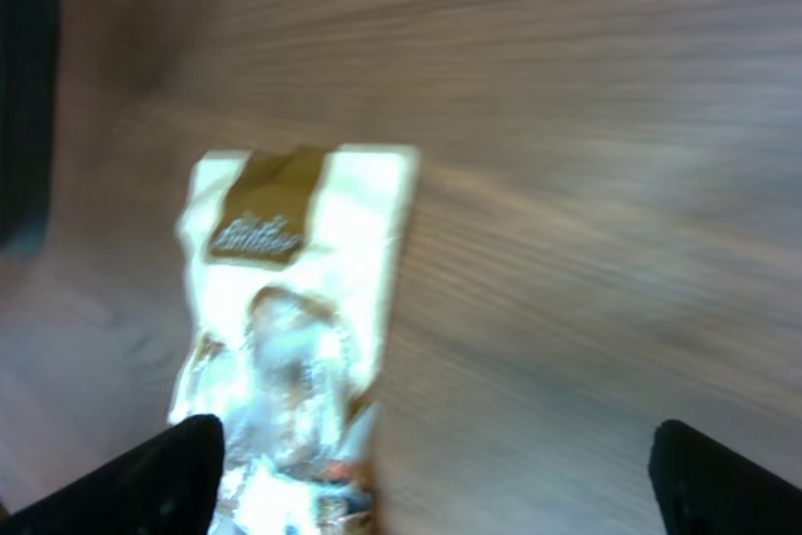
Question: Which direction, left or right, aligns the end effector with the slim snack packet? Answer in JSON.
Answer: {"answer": "left"}

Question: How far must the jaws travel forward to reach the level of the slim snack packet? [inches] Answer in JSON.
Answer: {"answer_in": 5.8}

